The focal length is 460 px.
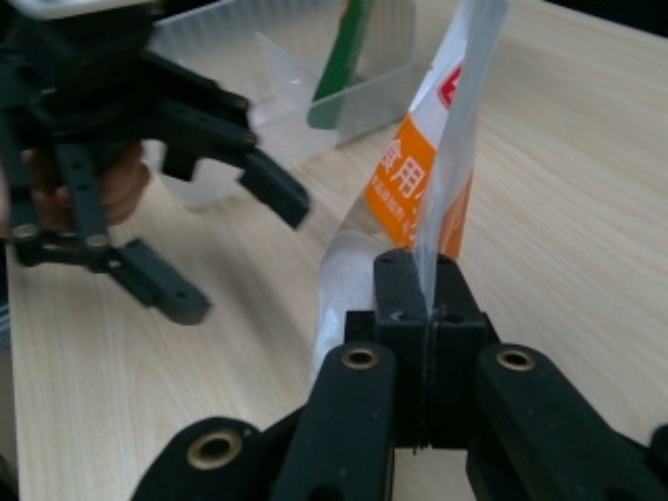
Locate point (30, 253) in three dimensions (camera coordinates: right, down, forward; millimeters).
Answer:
(-109, 1, 171)

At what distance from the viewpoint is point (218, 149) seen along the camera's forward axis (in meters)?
0.228

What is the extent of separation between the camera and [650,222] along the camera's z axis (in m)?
0.268

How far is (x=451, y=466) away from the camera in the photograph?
0.652 feet

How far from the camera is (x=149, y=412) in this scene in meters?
0.247

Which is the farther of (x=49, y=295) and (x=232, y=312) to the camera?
(x=49, y=295)

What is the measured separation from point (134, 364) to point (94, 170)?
12.5 centimetres

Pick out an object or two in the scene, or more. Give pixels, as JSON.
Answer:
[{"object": "film", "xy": [424, 287]}]

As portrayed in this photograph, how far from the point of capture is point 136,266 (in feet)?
0.584

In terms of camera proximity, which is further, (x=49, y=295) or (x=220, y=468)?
(x=49, y=295)

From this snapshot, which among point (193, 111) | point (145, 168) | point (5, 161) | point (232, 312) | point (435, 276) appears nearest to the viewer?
point (435, 276)

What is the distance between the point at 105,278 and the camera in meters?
0.326

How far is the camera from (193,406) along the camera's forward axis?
0.802ft

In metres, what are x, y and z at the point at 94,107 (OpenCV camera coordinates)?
(-0.100, -0.060, 0.197)

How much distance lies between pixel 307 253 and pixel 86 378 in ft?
0.487

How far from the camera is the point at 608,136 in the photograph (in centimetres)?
33.0

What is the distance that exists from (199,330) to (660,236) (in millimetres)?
284
